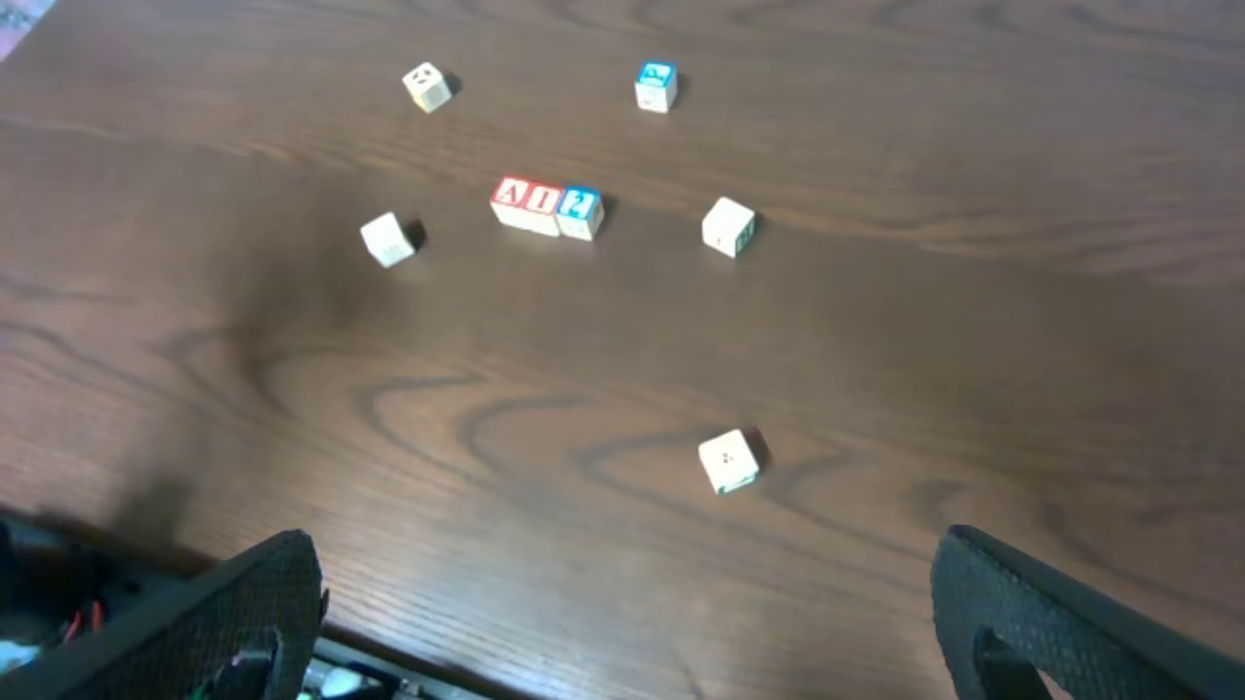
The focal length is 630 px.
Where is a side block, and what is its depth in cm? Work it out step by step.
Location: (730, 226)
Edges: (716, 250), (739, 205)
Span in pixels = √((739 - 716)² + (250 - 205)²) = 51 px
Real span ≈ 3.9 cm
Depth = focal length × real span / span in pixels = 630 × 3.9 / 51 = 48.2 cm
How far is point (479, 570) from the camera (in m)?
0.444
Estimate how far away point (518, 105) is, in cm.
62.2
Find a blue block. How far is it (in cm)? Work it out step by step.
Location: (654, 86)
Edges: (656, 63), (656, 111)
Span in pixels = 111 - 63 = 48 px
Real span ≈ 4.2 cm
Depth = focal length × real span / span in pixels = 630 × 4.2 / 48 = 55.1 cm
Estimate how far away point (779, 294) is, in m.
0.495
